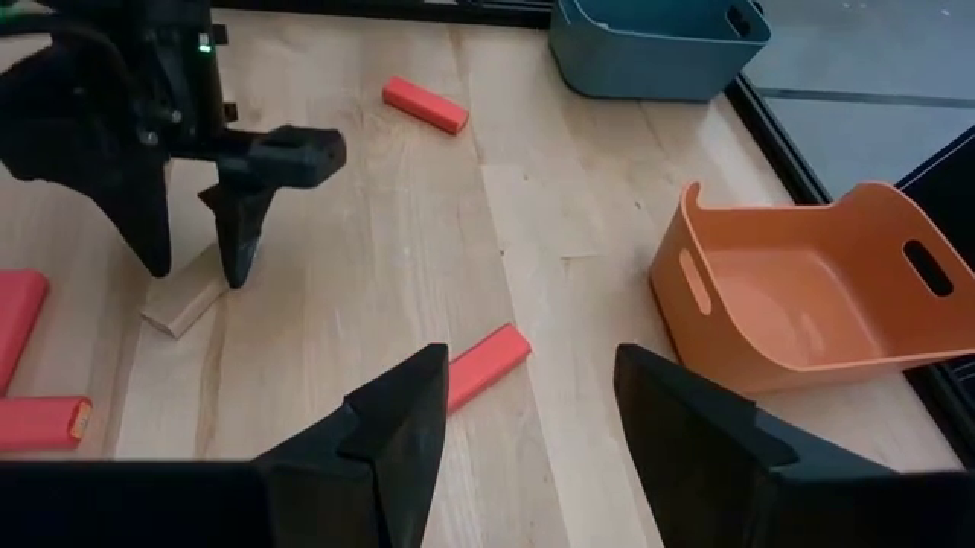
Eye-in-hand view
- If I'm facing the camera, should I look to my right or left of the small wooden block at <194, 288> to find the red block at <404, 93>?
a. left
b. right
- a. left
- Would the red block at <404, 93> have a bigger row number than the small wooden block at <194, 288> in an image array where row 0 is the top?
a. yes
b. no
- b. no
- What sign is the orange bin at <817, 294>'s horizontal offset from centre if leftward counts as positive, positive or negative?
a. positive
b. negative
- b. negative
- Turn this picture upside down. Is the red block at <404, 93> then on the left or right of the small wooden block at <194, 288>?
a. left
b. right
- a. left
